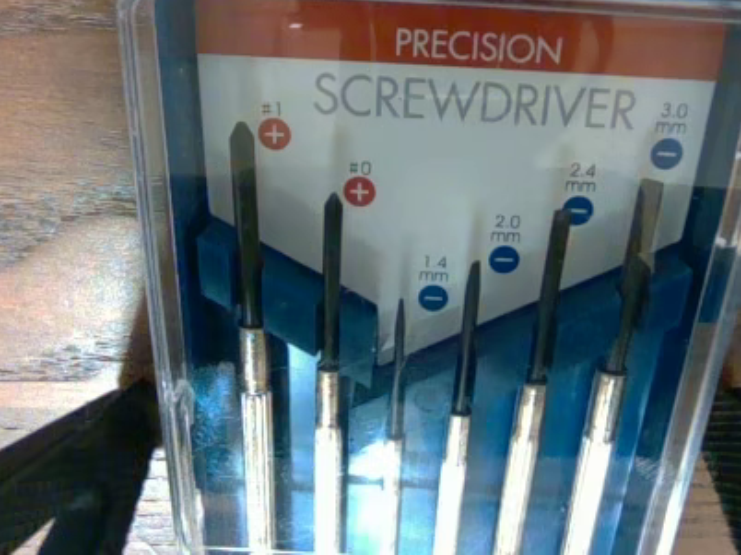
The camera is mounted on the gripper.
depth from camera for the screwdriver at (531,399)
I need it in centimeters. Answer in JSON.
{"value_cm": 8.6}
Is the screwdriver at (531,399) right of the gripper or left of it? Answer in JSON.
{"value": "right"}
Up or down in the image to point at the screwdriver at (531,399)? Answer in JSON.
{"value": "up"}
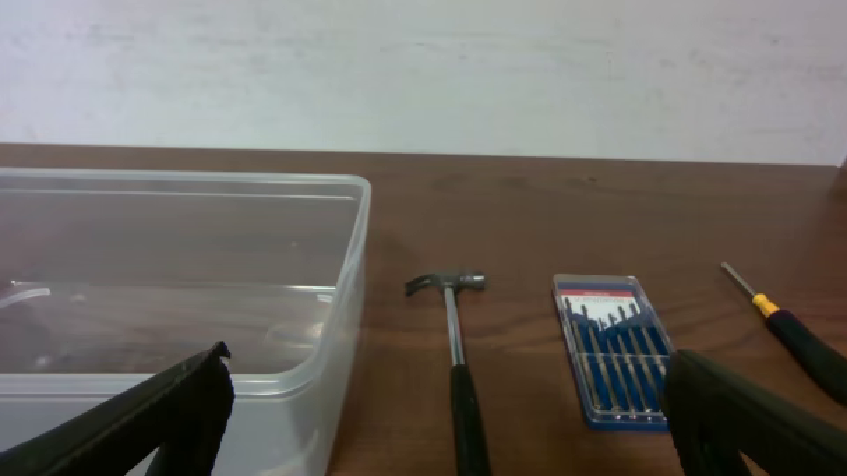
depth from camera for the container at (162,261)
I need it in centimeters. Answer in JSON.
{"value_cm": 35.8}
Is the container at (162,261) right of the gripper or left of it? Answer in JSON.
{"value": "left"}
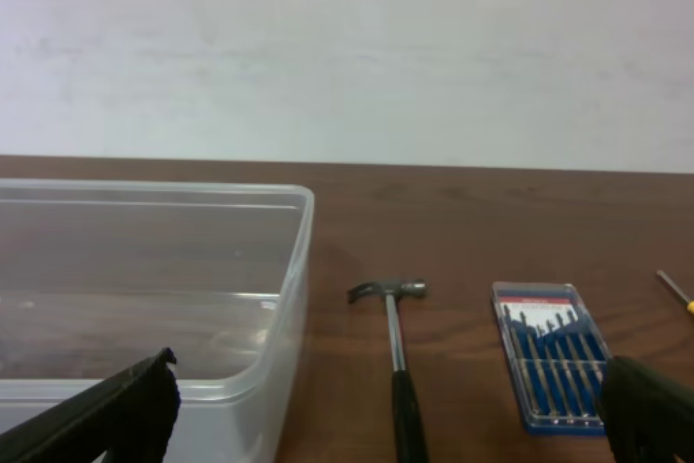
depth from camera for the hammer
I need it in centimeters. Answer in JSON.
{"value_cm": 28.2}
Is the hammer right of the gripper or left of it? Answer in JSON.
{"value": "right"}
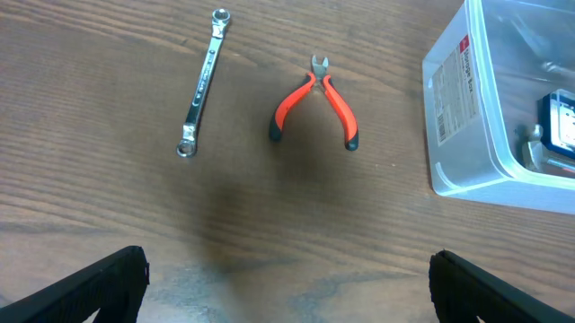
depth from camera for the wrench
I need it in centimeters. Answer in JSON.
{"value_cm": 25.7}
Is the container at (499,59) right of the gripper or left of it? Answer in JSON.
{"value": "right"}
